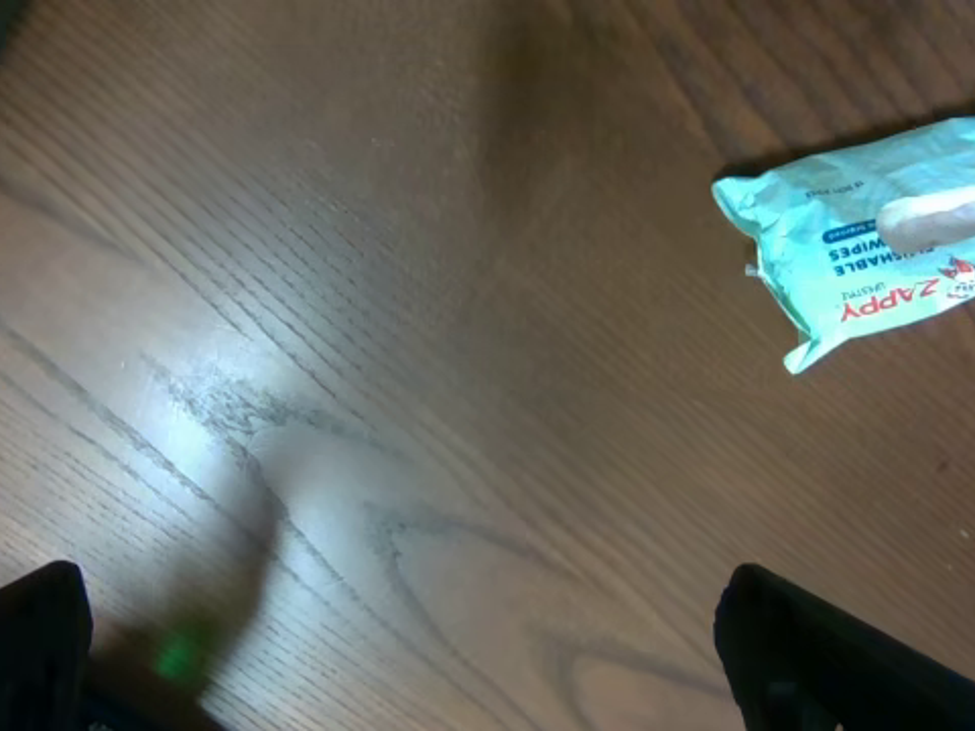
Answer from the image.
Q: fingertips to the wipes packet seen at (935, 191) under 0.1 meters? Return JSON.
A: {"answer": false}
